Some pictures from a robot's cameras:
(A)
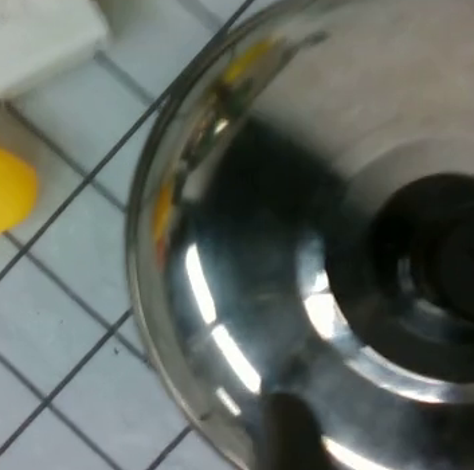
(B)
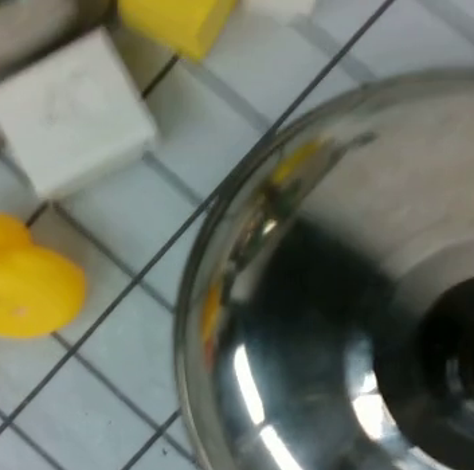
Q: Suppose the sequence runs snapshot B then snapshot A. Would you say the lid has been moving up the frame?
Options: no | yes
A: yes
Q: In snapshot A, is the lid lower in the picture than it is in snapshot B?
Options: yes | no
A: no
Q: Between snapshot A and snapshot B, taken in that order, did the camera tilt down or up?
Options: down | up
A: up
